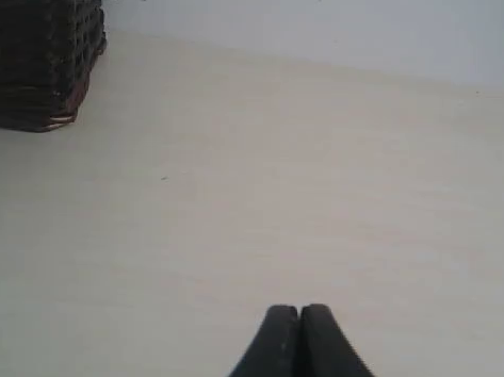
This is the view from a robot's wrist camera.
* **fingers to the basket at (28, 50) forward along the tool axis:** 35.1 cm
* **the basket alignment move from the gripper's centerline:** 21.5 cm left, 3.2 cm up
